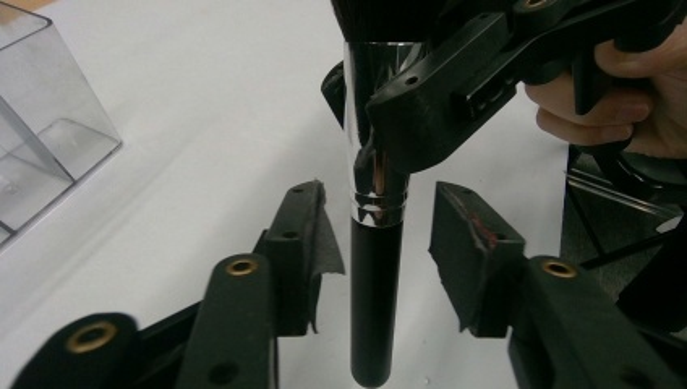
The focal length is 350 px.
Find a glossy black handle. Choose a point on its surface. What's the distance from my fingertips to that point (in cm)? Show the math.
Where the fingertips would meet: at (373, 218), depth ≈ 11.4 cm
Glossy black handle: at (375, 242), depth ≈ 10.2 cm
Forward = object depth − fingertip depth = 10.2 − 11.4 = -1.2 cm
Right of the fingertips ≈ -0.1 cm
Down from the fingertips ≈ 0.6 cm
Total distance = √(forward² + right² + down²) = √((-1.2)² + (-0.1)² + 0.6²) = 1.3 cm
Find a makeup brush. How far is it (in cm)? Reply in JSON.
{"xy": [388, 26], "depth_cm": 7.5}
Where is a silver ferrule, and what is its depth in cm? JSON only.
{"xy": [375, 60], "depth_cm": 7.9}
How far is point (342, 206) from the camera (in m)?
0.231
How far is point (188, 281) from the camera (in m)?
0.193
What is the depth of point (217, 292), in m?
0.064
